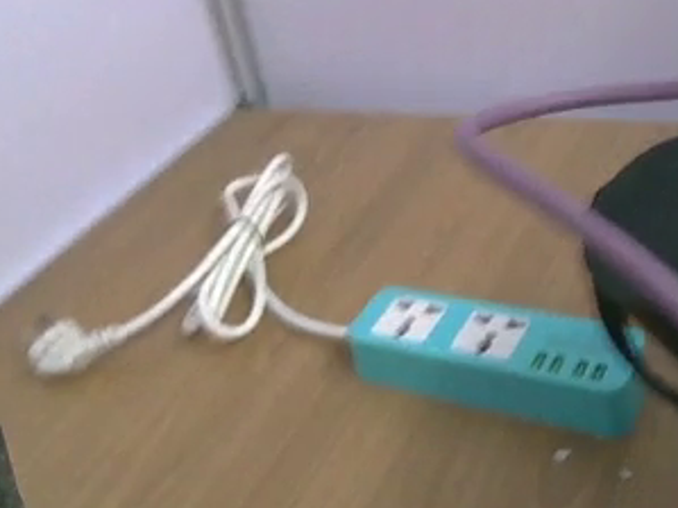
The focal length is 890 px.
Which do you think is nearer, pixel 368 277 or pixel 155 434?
pixel 155 434

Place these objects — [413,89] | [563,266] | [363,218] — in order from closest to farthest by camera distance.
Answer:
[563,266] < [363,218] < [413,89]

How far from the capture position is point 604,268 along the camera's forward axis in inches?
9.89

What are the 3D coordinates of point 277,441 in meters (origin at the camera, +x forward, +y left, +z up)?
(0.492, 0.032, -0.099)

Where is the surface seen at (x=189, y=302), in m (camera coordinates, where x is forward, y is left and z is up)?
(0.623, 0.101, -0.032)

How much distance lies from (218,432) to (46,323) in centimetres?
19.7

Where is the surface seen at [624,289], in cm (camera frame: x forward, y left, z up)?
(24.3, -7.9, -1.0)

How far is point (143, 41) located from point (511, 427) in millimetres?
518

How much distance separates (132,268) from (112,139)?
164mm

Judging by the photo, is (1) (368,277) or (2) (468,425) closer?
(2) (468,425)

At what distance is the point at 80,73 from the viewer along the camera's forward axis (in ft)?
2.447

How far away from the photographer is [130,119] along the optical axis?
0.806m

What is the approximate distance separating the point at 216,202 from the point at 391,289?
25.2 cm

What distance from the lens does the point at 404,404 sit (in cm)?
49.2

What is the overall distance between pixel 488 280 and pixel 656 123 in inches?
9.00

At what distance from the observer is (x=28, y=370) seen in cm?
59.7

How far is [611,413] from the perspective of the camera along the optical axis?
1.413ft

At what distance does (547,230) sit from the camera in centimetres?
59.6

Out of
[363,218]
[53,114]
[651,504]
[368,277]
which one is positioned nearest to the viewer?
[651,504]

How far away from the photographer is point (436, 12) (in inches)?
30.41

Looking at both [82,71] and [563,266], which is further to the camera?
[82,71]

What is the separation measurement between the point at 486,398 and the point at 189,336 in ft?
0.692

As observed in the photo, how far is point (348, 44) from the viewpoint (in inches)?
33.19
